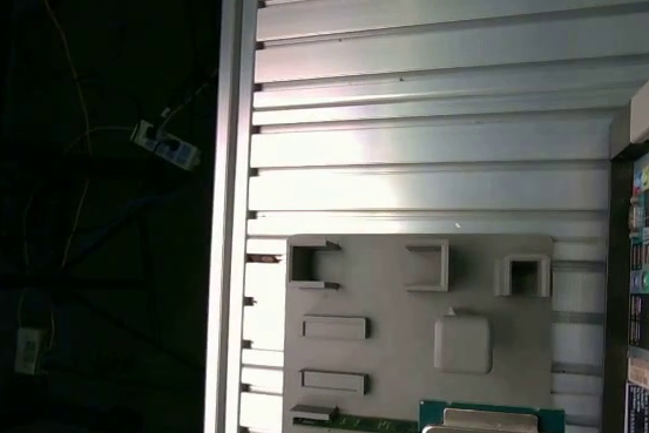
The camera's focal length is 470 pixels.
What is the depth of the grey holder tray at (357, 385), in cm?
37.5
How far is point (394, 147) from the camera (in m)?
0.392
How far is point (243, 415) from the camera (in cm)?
42.1
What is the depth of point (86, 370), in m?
1.380
